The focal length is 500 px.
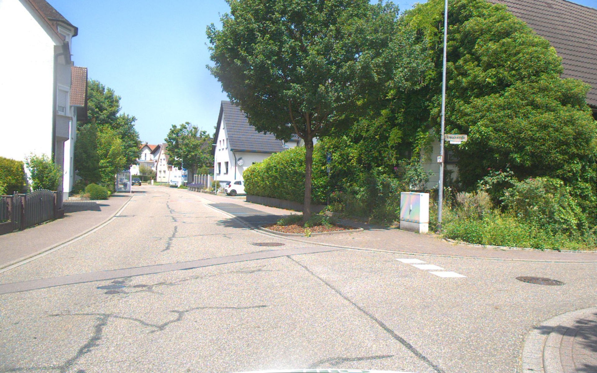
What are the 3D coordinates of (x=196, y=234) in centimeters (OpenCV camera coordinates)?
(-308, 139, 1444)

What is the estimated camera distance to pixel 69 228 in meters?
15.3

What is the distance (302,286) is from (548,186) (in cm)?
949

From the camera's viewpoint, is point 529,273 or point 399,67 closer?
point 529,273

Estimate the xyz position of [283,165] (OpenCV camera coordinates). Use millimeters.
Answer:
(-1083, -895, 26929)

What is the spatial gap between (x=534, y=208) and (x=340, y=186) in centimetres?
1056

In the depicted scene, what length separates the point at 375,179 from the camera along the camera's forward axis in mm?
18927

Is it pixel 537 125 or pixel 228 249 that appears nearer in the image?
pixel 228 249

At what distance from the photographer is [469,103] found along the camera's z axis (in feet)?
51.8

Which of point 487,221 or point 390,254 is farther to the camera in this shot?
point 487,221

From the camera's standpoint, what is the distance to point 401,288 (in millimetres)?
7316

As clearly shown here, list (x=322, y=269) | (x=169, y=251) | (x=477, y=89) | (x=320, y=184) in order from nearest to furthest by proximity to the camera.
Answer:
(x=322, y=269), (x=169, y=251), (x=477, y=89), (x=320, y=184)

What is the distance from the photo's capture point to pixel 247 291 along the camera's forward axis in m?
6.96

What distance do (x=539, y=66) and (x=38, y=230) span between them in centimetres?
1502

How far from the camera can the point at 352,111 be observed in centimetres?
1505

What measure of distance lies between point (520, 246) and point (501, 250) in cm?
127

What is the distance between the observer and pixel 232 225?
1697 cm

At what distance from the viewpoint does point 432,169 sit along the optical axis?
19.8m

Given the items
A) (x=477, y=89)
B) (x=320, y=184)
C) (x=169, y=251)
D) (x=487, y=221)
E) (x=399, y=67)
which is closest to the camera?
(x=169, y=251)

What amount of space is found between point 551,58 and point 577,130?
85.4 inches

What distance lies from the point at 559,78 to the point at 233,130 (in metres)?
41.6

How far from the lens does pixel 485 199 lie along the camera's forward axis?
13567 mm

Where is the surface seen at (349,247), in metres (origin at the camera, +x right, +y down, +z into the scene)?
(1.12, 1.47, 12.08)
